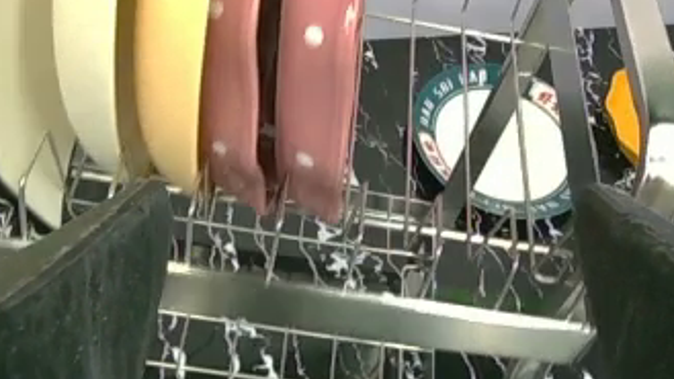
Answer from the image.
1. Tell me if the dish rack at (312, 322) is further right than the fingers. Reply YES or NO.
NO
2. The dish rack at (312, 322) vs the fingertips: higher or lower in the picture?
lower
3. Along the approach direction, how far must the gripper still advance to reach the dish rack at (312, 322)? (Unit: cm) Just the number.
4.9
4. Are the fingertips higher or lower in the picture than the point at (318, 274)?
higher
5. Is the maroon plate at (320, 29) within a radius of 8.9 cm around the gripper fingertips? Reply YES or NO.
NO
